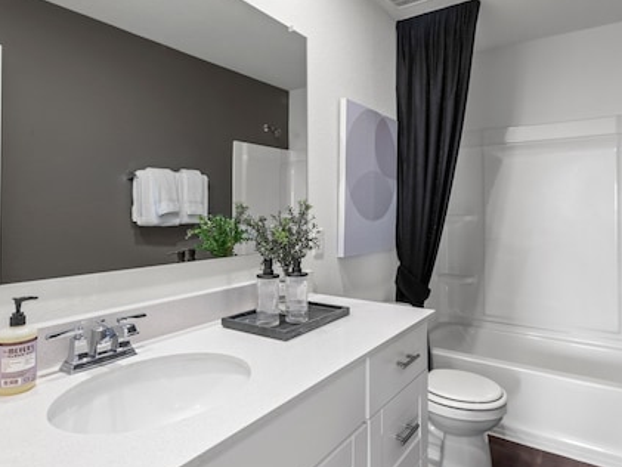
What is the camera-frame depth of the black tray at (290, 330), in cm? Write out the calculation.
Opposite edges: (223, 327), (350, 309)
Physical size across the line of sight: about 39.9 cm
Size in the image = sqrt((350 - 223)^2 + (327 - 309)^2) = 128 px
Focal length: about 420 px
Depth = focal length * physical size / size in the image = 420 * 39.9 / 128 = 130.9 cm
